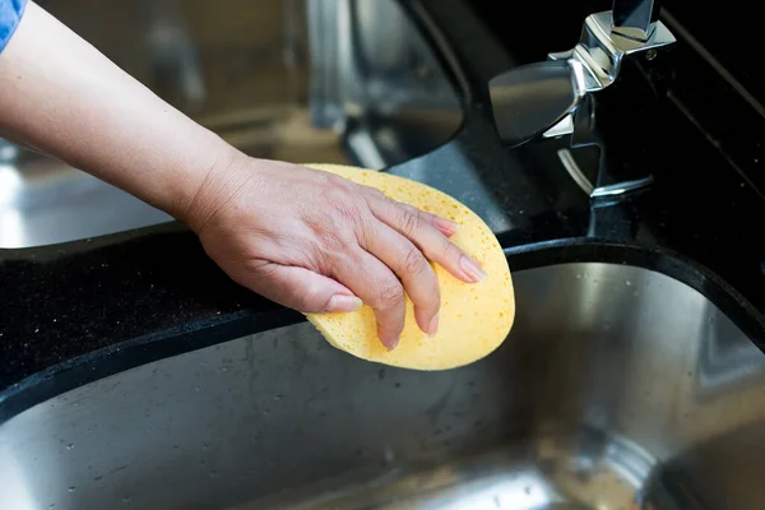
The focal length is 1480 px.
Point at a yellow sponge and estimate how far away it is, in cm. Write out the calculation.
Position in the image: (459, 300)
Opposite edges: (418, 182), (444, 369)
Size in pixels = sqrt((444 - 418)^2 + (369 - 182)^2) = 189 px
Real size: about 10.5 cm
Depth = focal length * real size / size in pixels = 1480 * 10.5 / 189 = 82.2 cm
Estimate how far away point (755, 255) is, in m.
0.843
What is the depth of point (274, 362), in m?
0.845
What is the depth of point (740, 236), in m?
0.855
